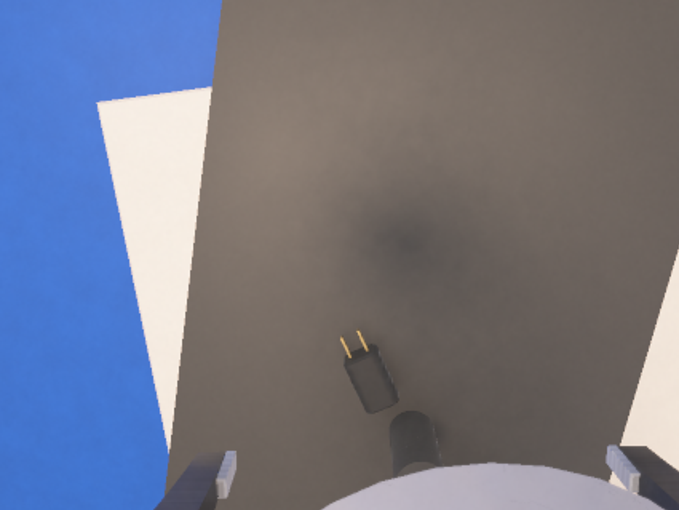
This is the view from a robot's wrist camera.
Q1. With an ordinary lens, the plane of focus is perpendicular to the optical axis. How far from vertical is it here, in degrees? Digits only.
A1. 79

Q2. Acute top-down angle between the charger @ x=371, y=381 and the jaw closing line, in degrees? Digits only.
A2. 66

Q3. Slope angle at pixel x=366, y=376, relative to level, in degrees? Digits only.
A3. 0

